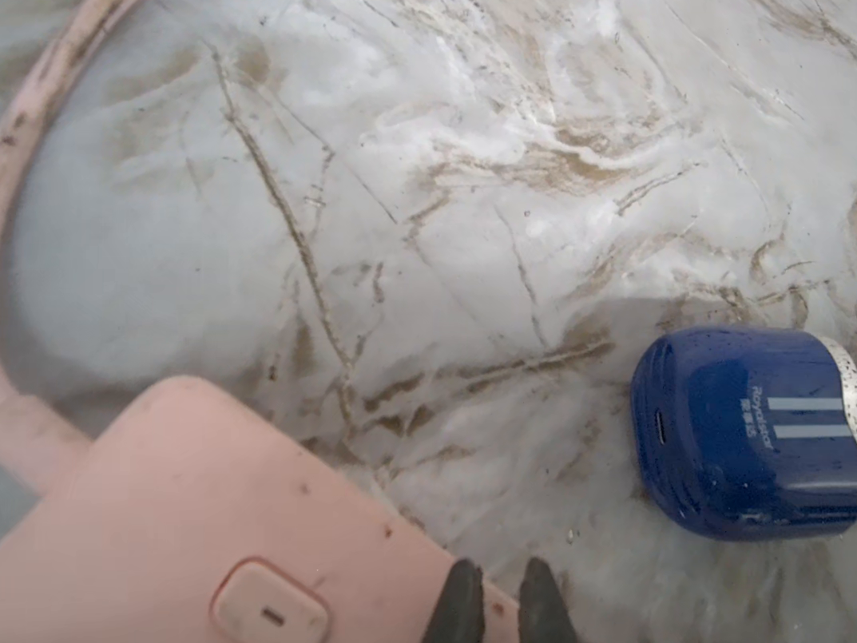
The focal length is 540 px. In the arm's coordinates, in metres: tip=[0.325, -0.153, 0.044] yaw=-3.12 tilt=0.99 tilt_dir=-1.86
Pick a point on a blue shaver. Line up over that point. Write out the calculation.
Blue shaver: pixel (759, 450)
Where the gripper would land: (442, 581)
Gap right in the picture: about 0.071 m
Gap up in the picture: about 0.026 m
Picture right, in the arm's axes = (cos(yaw), sin(yaw)) = (cos(-3.12), sin(-3.12)) = (-1.000, -0.022)
Picture up, in the arm's axes = (-sin(yaw), cos(yaw)) = (0.022, -1.000)
Move = gap right * picture right + gap up * picture up = 0.071 * (-1.000, -0.022) + 0.026 * (0.022, -1.000) = (-0.070, -0.028) m
New position = tip + move = (0.325, -0.153) + (-0.070, -0.028) = (0.255, -0.181) m
Distance to move = sqrt((-0.070)^2 + (-0.028)^2) = 0.075 m
Lined up before the move (within 0.02 m)? 0.075 >= 0.02, so no
